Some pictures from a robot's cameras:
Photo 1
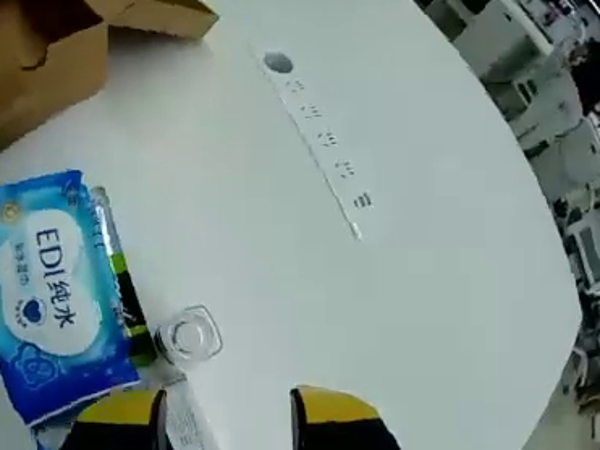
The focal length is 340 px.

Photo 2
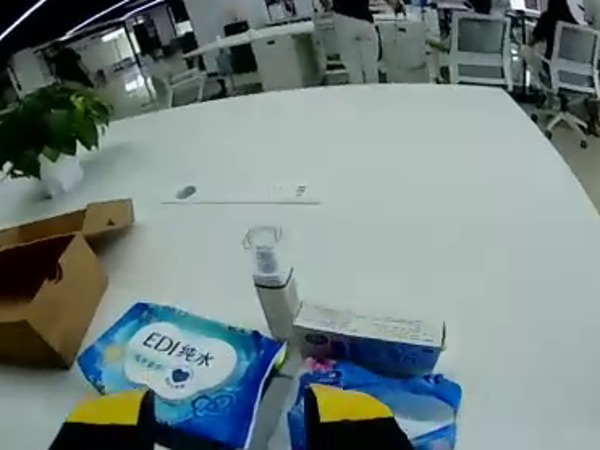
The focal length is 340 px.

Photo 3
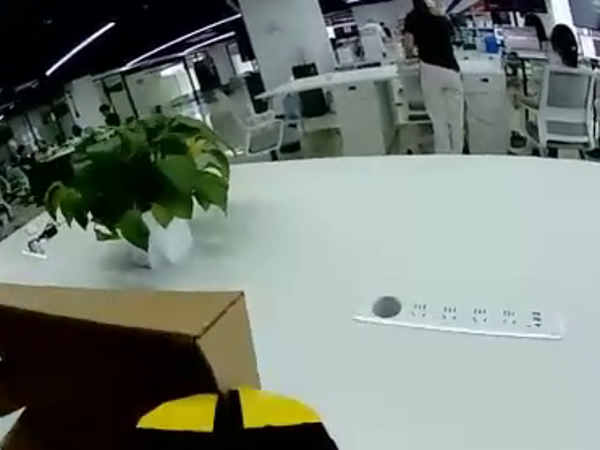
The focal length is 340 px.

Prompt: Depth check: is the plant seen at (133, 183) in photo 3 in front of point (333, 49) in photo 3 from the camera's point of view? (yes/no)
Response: Yes

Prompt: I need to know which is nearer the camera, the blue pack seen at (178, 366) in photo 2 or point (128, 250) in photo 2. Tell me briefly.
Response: The blue pack seen at (178, 366) in photo 2 sits closer.

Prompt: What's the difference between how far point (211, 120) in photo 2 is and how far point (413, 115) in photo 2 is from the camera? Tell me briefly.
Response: The gap is 20.4 cm.

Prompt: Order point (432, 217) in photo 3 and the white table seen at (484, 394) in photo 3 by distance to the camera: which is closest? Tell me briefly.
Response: The white table seen at (484, 394) in photo 3, I think.

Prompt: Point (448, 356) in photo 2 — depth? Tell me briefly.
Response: 27.4 cm from the camera.

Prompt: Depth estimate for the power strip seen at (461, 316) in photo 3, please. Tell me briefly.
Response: I'd say 39.2 cm.

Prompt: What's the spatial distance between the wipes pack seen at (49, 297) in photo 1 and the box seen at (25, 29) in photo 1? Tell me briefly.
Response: approx 38.0 cm

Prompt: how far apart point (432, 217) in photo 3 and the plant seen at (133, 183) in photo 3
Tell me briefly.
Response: Best guess: 53.6 cm.

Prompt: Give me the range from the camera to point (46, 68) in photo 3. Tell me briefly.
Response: The depth is 427.4 cm.

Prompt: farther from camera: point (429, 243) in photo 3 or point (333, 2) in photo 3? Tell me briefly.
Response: My answer is point (333, 2) in photo 3.

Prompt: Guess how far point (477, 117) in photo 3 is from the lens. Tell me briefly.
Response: Its depth is about 238.9 cm.

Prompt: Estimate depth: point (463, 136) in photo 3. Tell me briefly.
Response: It's 241.5 cm away.

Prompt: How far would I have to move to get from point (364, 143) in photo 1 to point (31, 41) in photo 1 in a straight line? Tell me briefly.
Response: Somewhere around 46.0 cm.

